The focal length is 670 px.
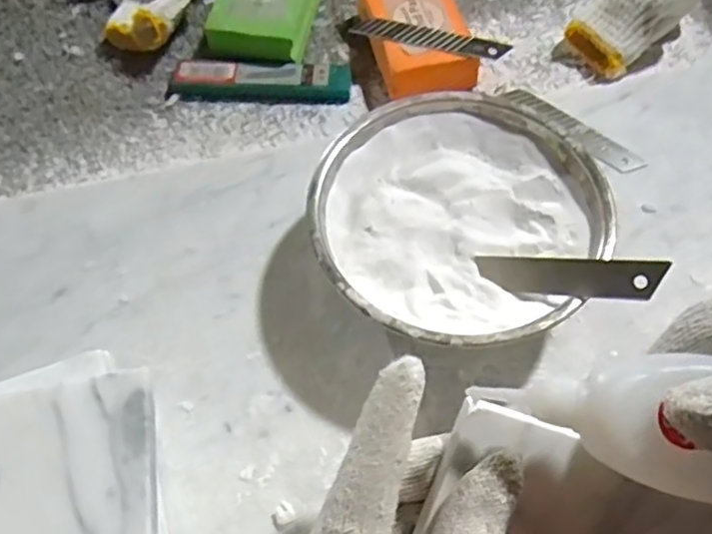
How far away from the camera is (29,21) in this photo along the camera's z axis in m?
0.498

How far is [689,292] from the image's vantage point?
35.1cm

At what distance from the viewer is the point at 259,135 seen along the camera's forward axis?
1.425ft

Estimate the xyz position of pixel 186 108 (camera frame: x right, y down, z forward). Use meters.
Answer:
(-0.109, -0.103, 0.449)

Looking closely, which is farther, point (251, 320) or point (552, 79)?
point (552, 79)

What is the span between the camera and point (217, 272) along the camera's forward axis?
14.68 inches

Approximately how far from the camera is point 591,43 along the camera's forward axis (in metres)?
0.446

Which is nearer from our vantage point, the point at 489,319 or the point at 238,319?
the point at 489,319

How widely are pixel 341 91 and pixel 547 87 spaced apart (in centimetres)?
14.1

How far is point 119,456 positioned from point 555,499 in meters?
0.163

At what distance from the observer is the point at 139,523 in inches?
9.49

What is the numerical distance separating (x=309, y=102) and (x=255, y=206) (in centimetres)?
9.3

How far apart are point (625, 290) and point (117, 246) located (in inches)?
10.61

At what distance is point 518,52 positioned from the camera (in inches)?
18.51

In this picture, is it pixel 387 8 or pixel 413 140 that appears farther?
pixel 387 8

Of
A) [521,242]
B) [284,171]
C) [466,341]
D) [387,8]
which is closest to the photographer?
[466,341]

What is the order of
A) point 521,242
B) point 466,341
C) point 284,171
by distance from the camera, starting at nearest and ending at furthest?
point 466,341
point 521,242
point 284,171

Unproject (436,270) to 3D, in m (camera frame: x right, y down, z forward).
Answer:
(0.040, 0.002, 0.325)

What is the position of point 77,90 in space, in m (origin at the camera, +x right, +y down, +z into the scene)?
(-0.182, -0.116, 0.460)

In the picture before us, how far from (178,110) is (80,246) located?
11.6 centimetres

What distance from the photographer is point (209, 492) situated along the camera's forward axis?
313 mm

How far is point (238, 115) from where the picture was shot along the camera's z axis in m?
0.444

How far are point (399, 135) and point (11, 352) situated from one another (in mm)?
227
